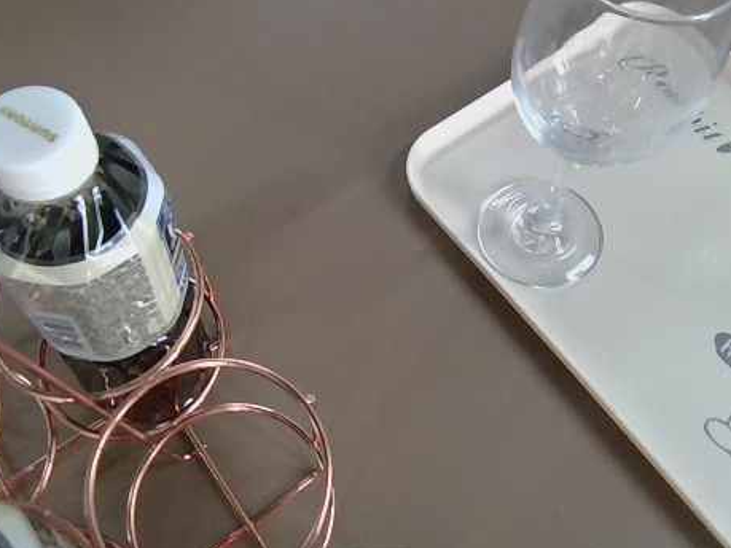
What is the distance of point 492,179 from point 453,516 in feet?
0.631

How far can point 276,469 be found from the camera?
1.213 ft

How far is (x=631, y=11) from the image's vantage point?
0.232 metres

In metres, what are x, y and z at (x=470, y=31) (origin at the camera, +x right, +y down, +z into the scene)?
(0.070, -0.162, 0.489)

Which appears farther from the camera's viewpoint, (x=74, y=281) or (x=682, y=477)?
(x=682, y=477)

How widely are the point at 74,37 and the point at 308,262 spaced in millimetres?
239

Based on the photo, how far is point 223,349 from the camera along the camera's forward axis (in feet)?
1.208

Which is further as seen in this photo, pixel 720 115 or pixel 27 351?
pixel 720 115

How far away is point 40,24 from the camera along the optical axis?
496 millimetres

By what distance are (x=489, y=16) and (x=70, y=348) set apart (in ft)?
1.171

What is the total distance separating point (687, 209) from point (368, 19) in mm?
236

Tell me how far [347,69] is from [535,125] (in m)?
0.213

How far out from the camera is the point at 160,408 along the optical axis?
339mm

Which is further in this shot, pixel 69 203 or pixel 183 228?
pixel 183 228

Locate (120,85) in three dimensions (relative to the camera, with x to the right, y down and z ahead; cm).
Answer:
(-16.1, -12.4, 47.3)

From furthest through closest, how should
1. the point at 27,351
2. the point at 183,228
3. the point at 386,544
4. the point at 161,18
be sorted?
the point at 161,18, the point at 183,228, the point at 27,351, the point at 386,544

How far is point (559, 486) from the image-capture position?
0.365 metres

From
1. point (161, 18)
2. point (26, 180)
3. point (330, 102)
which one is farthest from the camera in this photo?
point (161, 18)

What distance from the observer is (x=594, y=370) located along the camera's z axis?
388 millimetres

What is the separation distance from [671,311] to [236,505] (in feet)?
0.813

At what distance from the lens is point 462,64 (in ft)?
1.565

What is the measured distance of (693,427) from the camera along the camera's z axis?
0.375m

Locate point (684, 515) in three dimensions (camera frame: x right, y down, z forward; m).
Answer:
(0.151, 0.114, 0.359)
